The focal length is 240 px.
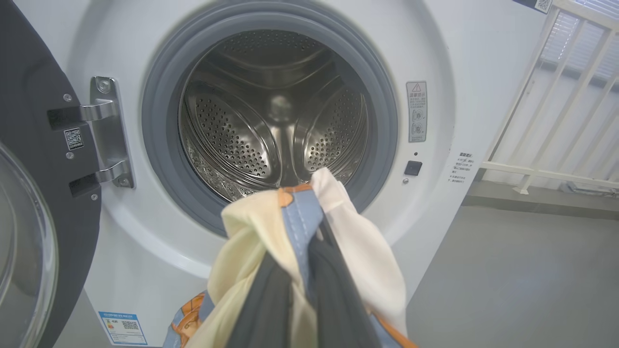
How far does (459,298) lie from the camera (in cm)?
69.4

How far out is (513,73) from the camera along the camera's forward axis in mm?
278

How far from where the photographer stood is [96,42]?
0.23m

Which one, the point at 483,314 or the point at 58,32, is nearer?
the point at 58,32

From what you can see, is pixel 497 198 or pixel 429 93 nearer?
pixel 429 93

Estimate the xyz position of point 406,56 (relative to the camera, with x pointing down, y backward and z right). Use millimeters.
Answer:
(-130, -276, 117)

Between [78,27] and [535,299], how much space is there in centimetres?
124.1

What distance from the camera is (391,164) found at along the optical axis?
1.111 feet

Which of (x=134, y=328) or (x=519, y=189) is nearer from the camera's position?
(x=134, y=328)

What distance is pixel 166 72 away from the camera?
25.8 cm

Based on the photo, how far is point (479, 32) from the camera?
0.26m

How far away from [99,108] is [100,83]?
0.100 feet

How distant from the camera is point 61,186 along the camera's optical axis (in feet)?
0.71

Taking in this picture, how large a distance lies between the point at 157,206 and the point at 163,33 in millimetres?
224

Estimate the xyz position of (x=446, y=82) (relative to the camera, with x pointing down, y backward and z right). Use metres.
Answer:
(-0.103, -0.285, 0.169)

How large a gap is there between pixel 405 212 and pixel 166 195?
356 mm

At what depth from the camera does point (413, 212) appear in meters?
0.37
